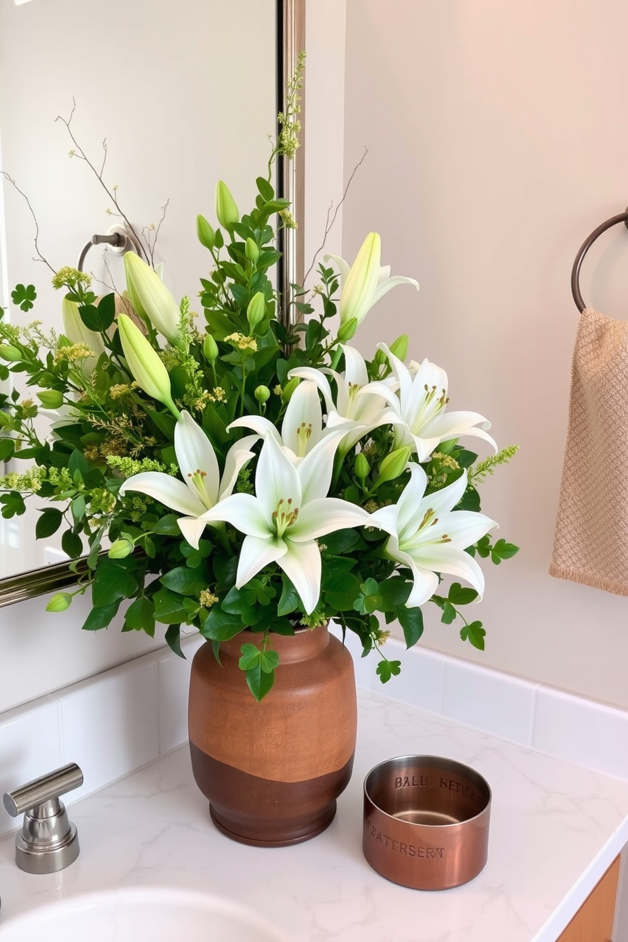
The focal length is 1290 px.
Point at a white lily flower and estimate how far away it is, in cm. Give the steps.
Location: (288, 516)
Opposite edges: (305, 610), (322, 439)
Size in pixels = √((322 − 305)² + (610 − 439)²) = 172 px
True size ≈ 16.3 cm
Depth = focal length × true size ÷ size in pixels = 1290 × 16.3 ÷ 172 = 122.2 cm
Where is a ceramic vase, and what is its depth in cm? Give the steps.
Location: (273, 737)
Opposite edges: (258, 844), (288, 637)
Size in pixels = √((288 − 258)² + (844 − 637)²) = 209 px
True size ≈ 22.4 cm
Depth = focal length × true size ÷ size in pixels = 1290 × 22.4 ÷ 209 = 138.3 cm
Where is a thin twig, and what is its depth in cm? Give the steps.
Location: (92, 168)
Opposite edges: (71, 100), (139, 243)
Size in pixels = √((139 − 71)² + (243 − 100)²) = 158 px
True size ≈ 17.7 cm
Depth = focal length × true size ÷ size in pixels = 1290 × 17.7 ÷ 158 = 144.5 cm
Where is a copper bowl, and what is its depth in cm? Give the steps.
Location: (425, 822)
Opposite edges: (398, 756), (454, 885)
Size in pixels = √((454 − 398)² + (885 − 756)²) = 141 px
True size ≈ 15.0 cm
Depth = focal length × true size ÷ size in pixels = 1290 × 15.0 ÷ 141 = 137.2 cm
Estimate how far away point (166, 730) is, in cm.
161.8
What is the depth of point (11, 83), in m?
1.367
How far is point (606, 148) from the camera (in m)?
1.547
